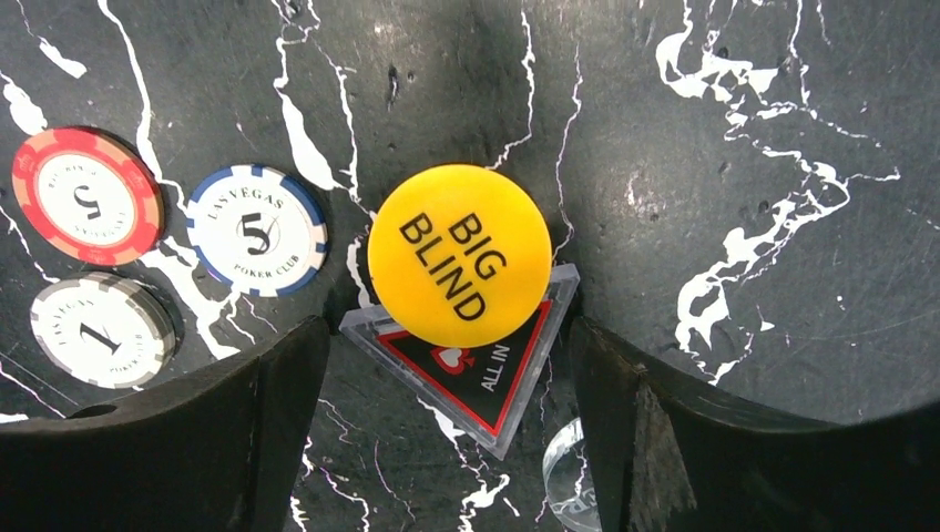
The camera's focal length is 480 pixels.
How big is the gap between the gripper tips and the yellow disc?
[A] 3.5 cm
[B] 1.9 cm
A
